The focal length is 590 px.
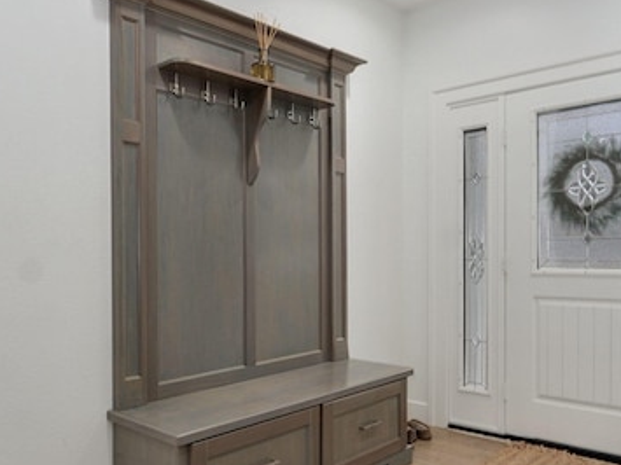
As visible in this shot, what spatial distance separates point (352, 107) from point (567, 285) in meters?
1.64

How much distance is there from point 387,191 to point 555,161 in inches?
41.5

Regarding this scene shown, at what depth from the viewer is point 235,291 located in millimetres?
2891

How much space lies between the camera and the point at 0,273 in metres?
2.13

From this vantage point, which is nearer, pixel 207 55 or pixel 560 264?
pixel 207 55

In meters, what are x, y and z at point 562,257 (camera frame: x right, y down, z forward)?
(1.44, 0.15, 3.33)

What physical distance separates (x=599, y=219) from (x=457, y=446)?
5.02 feet

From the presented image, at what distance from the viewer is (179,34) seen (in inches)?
107

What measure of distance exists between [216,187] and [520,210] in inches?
71.4

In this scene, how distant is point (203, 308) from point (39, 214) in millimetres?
839

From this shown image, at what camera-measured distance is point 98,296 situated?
2.39 m

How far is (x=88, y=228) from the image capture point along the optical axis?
7.78 ft

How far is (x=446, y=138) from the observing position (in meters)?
3.81

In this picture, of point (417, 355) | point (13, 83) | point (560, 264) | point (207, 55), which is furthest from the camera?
point (417, 355)

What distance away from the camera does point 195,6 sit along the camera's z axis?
272 centimetres

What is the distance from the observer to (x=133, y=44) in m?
2.50

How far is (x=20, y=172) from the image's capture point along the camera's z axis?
2.19 m

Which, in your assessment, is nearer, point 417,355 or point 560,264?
point 560,264

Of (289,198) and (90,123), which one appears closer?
(90,123)

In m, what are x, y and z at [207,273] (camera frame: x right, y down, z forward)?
(-0.48, 0.19, 2.77)

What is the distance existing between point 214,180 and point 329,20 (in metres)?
1.36

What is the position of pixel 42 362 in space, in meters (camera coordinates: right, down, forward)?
(-0.99, 0.49, 2.22)

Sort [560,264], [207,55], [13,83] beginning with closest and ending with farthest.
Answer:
[13,83]
[207,55]
[560,264]
